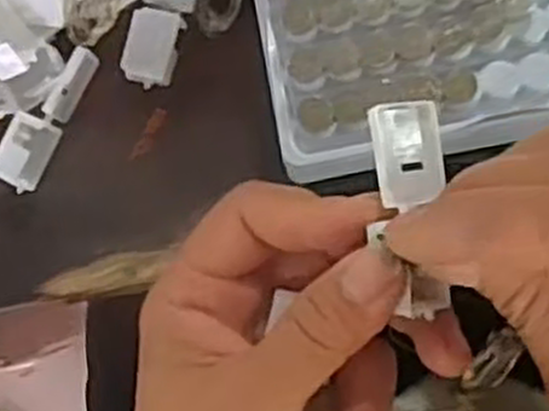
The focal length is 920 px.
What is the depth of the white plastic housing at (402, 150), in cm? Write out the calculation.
Edges: (398, 101), (415, 209)
Actual size ~ 2.9 cm
Apparent size = sqrt((415 - 398)**2 + (209 - 101)**2) = 109 px
Distance = focal length * actual size / apparent size = 920 * 2.9 / 109 = 24.5 cm
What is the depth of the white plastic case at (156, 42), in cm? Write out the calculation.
Edges: (165, 10), (145, 88)
Actual size ~ 2.9 cm
Apparent size = sqrt((165 - 145)**2 + (88 - 10)**2) = 81 px
Distance = focal length * actual size / apparent size = 920 * 2.9 / 81 = 32.9 cm
